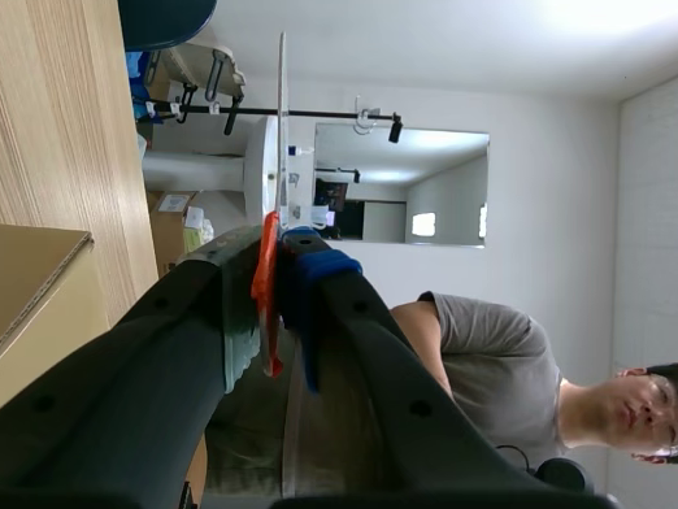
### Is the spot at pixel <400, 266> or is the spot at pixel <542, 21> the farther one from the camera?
The spot at pixel <400, 266>.

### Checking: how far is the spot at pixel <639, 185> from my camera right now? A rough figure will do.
Around 2.2 m.

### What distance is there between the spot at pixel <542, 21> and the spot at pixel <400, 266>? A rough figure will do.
Around 1.1 m.

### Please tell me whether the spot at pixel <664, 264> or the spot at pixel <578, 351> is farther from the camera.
The spot at pixel <578, 351>.

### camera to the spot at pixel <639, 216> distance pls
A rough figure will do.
Around 2.1 m.

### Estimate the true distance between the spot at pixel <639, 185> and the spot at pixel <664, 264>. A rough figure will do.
Around 0.4 m.

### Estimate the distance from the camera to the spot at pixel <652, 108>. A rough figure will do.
Around 2.1 m.

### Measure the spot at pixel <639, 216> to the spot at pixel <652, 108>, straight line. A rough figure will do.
Around 0.4 m.

